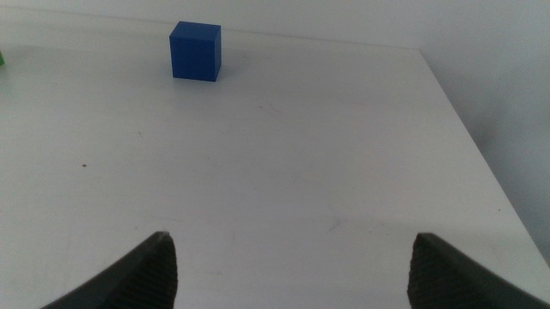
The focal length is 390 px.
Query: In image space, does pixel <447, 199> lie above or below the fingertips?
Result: Above.
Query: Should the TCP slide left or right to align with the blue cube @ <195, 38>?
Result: Left.
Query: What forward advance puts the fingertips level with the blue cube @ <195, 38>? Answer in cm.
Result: About 35.7 cm.
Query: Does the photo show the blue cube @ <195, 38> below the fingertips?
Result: No.
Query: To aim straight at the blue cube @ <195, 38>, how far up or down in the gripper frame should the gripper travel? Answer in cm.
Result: 4.6 cm up.
